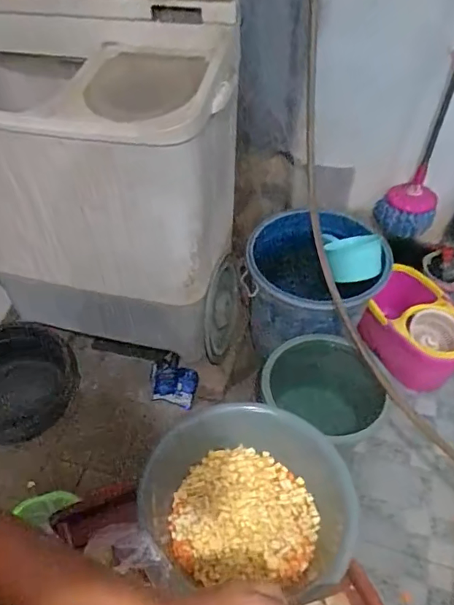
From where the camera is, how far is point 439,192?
5.871 ft

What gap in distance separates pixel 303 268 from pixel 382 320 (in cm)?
31.1

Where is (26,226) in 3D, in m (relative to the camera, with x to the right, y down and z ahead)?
(-0.538, -0.200, 1.256)

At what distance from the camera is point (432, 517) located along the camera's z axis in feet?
4.372

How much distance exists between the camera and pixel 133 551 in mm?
584

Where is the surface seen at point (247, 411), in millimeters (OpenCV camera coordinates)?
(33, 181, 761)

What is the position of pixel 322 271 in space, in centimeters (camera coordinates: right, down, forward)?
(30.3, -9.1, 155.5)

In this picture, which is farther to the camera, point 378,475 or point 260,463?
point 378,475

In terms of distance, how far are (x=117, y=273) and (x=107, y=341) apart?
366 mm

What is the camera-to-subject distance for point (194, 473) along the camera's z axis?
0.766 metres

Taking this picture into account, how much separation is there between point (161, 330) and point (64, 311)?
346 millimetres

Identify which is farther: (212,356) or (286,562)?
(212,356)

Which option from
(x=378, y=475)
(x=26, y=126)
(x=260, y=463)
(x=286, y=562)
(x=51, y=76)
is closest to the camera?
(x=286, y=562)

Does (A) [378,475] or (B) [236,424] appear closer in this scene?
(B) [236,424]

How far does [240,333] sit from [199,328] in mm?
134

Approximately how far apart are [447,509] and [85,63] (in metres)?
1.533

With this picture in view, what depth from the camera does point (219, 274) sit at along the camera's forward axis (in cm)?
147.6

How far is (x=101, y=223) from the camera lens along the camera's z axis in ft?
4.014

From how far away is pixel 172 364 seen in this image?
1571 mm

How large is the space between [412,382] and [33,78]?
1.464 metres

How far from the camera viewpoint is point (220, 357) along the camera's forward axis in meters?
1.558

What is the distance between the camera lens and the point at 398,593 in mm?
1218

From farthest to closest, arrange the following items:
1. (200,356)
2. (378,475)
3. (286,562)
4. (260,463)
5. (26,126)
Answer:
(200,356), (378,475), (26,126), (260,463), (286,562)
